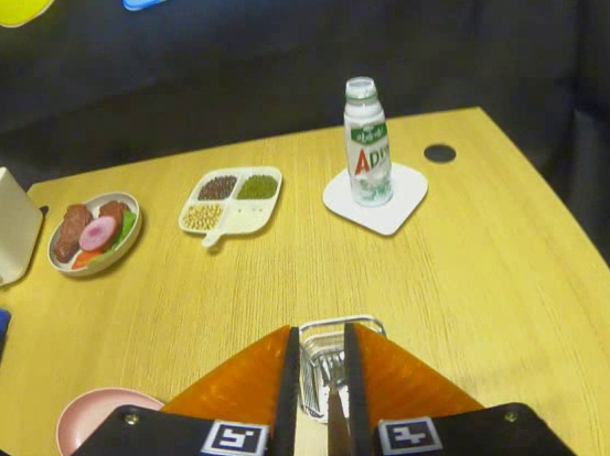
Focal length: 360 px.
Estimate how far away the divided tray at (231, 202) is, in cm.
59.6
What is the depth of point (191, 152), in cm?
76.9
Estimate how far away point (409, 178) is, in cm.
56.1
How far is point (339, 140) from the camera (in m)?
0.713
